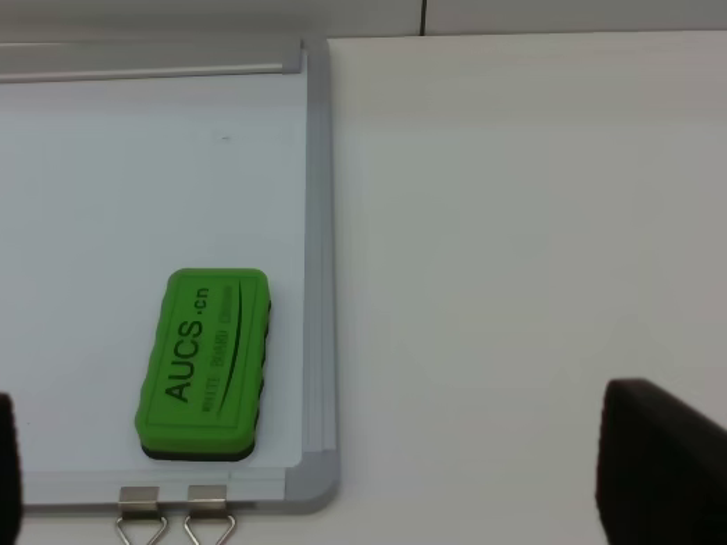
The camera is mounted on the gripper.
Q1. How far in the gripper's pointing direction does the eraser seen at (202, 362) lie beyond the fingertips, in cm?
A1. 26.3

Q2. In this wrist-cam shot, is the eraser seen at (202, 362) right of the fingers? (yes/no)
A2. no

